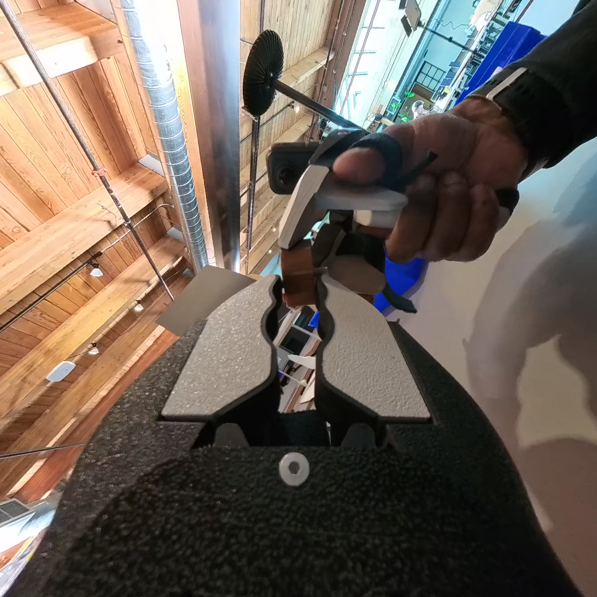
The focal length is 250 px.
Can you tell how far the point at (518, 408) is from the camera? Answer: The depth is 0.5 ft.
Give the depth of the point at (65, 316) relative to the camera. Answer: The camera is 10.3 ft from the point at (65, 316).
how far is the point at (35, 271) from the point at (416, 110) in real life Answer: Roughly 17.9 ft in a straight line.
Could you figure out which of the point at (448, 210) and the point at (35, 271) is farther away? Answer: That would be the point at (35, 271).
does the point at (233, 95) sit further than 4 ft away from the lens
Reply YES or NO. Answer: YES
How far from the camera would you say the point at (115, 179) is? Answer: I'd say 8.8 ft.
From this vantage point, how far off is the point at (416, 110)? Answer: Around 13.5 ft.
